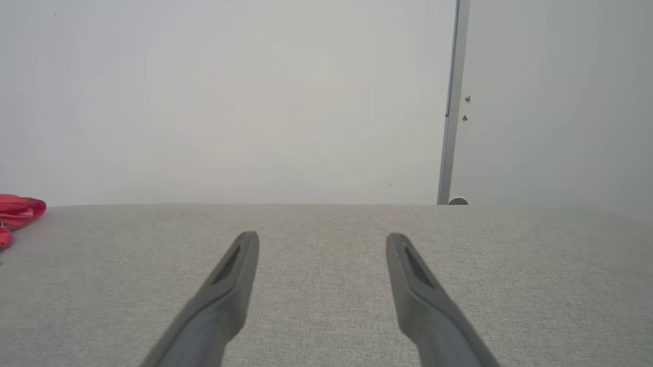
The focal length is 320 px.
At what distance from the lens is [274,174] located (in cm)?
71.1

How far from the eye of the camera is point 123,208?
1.774 feet

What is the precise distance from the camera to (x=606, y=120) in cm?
67.5

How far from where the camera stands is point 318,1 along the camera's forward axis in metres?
0.574

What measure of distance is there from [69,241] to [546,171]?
896 millimetres

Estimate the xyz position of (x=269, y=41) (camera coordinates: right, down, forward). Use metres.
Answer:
(-0.108, -0.266, 0.606)

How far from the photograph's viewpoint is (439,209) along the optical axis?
0.466m

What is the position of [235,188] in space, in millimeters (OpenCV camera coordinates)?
(-206, 13, 730)

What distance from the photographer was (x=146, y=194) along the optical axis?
74.7cm

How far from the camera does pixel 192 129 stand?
2.239ft

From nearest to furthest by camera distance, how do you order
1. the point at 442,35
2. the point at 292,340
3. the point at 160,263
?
the point at 292,340 < the point at 160,263 < the point at 442,35

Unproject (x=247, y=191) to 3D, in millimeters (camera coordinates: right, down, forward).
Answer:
(-179, 19, 730)

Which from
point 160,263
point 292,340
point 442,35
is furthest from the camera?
point 442,35

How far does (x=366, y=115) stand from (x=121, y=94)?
0.507m

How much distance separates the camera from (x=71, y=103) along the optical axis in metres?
0.674

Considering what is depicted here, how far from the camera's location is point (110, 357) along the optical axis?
0.250 metres

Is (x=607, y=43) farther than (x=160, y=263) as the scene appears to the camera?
Yes

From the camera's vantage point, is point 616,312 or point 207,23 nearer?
point 616,312

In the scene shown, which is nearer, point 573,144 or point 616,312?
point 616,312

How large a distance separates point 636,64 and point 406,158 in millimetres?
487

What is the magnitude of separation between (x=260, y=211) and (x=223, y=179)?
0.280 m

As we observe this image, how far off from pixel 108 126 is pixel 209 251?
0.501m

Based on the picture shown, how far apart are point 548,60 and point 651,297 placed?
1.697 ft
